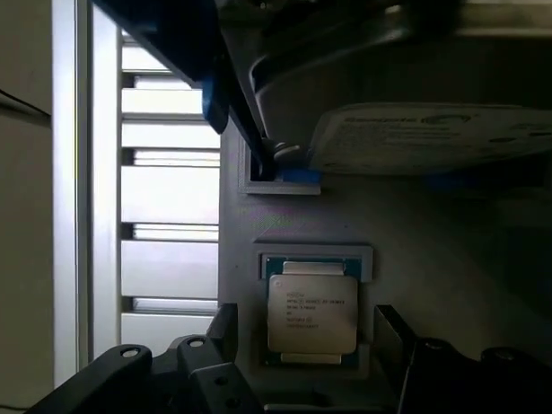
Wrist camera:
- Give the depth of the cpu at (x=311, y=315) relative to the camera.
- 16.3 centimeters
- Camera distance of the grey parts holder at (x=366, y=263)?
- 16.5 centimeters
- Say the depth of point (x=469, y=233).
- 17.3 centimeters
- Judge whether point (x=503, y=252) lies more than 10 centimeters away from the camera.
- yes
